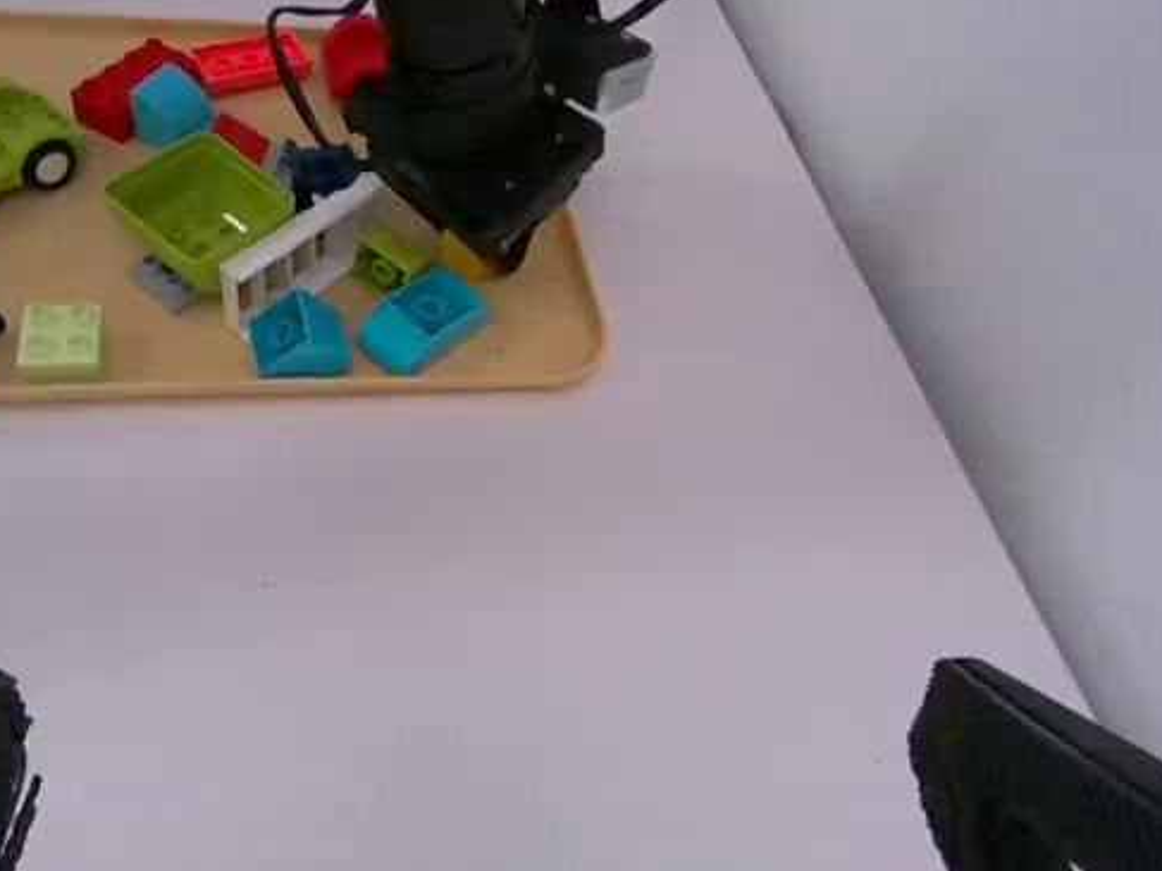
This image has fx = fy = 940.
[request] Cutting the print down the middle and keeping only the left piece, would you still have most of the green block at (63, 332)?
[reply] yes
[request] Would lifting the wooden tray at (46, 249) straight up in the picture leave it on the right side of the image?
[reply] no
